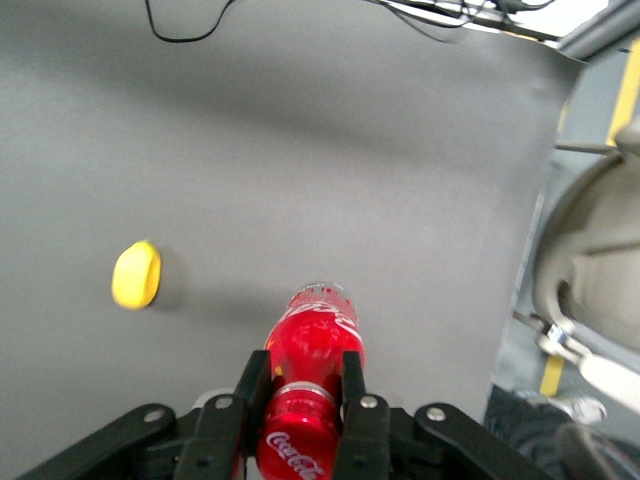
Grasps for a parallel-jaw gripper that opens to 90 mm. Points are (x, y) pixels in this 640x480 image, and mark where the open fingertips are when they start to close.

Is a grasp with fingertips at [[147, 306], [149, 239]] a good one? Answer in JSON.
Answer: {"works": true}

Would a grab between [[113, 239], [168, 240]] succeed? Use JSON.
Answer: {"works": false, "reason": "slips"}

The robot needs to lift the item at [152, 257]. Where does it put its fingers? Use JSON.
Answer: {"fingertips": [[116, 253], [169, 296]]}

